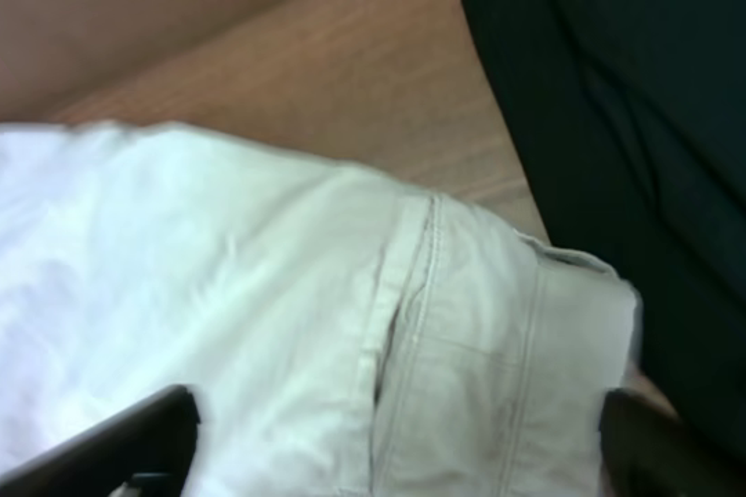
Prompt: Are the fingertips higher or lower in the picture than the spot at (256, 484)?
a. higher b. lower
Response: a

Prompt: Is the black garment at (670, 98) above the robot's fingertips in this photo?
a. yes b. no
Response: a

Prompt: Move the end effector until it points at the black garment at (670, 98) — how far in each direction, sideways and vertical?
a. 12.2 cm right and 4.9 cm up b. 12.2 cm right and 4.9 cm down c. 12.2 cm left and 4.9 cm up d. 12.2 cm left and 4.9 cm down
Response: a

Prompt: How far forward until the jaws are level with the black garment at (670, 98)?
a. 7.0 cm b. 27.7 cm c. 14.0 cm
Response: c

